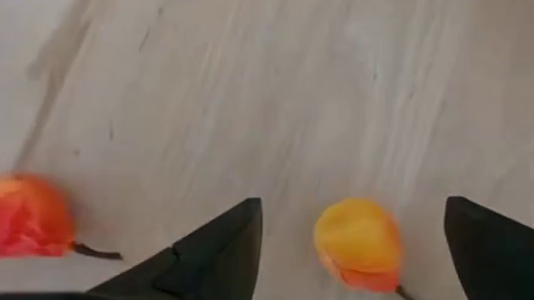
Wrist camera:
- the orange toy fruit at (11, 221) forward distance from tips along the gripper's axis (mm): 8
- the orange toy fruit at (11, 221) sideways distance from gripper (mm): left by 105
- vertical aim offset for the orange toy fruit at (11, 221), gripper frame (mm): down by 9
